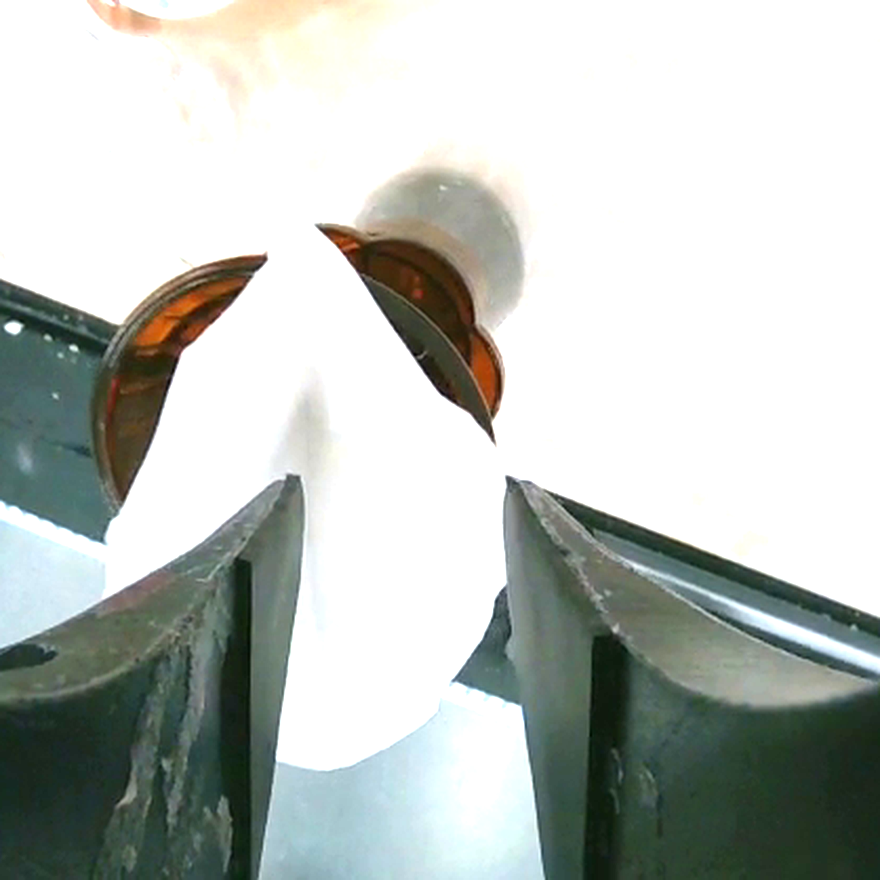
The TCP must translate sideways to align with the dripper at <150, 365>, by 6.5 cm to the left.
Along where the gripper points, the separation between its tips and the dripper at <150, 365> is 5.7 cm.
